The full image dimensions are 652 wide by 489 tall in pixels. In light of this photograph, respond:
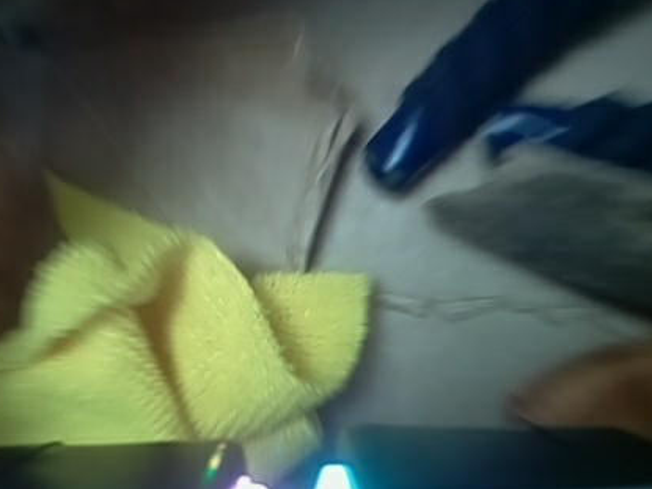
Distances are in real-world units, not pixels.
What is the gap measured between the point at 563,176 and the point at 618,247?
0.016 meters

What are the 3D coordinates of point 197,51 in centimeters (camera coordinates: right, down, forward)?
(-3.1, -4.7, 12.7)

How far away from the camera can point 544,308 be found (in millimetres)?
109

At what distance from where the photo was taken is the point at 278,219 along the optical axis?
121mm

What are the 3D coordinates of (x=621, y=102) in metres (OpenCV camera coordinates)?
(0.054, -0.026, 0.099)

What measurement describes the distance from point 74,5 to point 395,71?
82mm

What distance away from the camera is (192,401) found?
0.097 m

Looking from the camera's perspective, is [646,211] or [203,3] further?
[203,3]

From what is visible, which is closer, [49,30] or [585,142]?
[585,142]

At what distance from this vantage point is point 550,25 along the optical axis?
0.100 m

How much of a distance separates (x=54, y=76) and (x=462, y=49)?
106mm

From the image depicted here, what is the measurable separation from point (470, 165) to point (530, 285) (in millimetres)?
27

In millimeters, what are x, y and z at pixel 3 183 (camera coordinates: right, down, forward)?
(-88, -18, 133)

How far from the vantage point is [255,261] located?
4.82 inches

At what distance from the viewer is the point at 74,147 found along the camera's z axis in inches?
5.34

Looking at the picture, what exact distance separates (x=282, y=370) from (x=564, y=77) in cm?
7.9

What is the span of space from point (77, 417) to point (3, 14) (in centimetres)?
10.0

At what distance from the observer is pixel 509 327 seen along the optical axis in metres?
0.110

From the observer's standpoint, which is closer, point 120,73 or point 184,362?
point 184,362

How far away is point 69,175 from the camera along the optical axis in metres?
0.136

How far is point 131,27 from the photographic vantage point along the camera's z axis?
0.130 m
